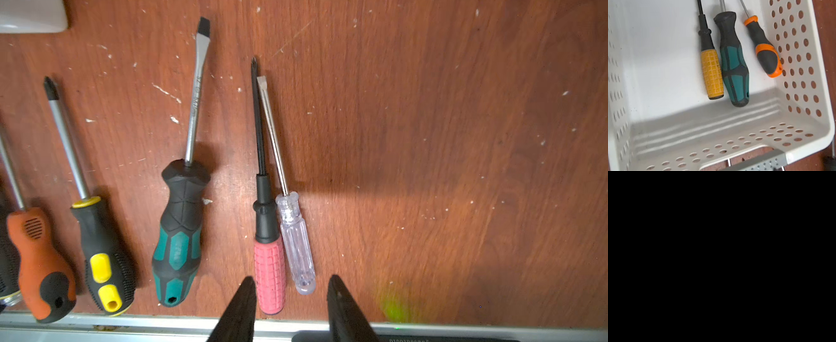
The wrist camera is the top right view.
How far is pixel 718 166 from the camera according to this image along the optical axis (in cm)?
27.3

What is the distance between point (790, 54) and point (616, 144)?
0.662 feet

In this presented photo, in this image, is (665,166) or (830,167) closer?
(665,166)

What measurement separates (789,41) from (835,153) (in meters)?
0.19

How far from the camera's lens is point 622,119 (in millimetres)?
202

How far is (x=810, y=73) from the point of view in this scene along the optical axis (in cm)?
23.2

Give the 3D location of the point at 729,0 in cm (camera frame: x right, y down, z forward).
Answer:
(1.0, -10.5, 26.9)

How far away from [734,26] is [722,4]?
32 mm

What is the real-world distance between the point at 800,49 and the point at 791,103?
0.07 m

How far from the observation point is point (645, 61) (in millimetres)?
240

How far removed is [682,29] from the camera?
0.25m

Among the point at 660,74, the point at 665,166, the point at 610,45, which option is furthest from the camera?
the point at 660,74

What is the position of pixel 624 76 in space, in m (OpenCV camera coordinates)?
(-0.107, -0.010, 0.235)

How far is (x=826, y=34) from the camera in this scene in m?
0.32

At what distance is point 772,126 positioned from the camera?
0.904 feet

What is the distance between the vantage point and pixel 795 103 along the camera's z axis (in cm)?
26.4

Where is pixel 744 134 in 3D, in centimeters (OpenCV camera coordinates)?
(2.8, 5.5, 26.7)

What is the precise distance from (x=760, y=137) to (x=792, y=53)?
101 millimetres

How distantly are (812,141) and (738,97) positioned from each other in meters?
0.09

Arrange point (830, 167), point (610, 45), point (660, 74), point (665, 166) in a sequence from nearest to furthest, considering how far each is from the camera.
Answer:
point (610, 45)
point (665, 166)
point (660, 74)
point (830, 167)

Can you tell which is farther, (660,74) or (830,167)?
(830,167)

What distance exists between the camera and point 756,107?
285mm

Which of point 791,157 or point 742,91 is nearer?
point 791,157
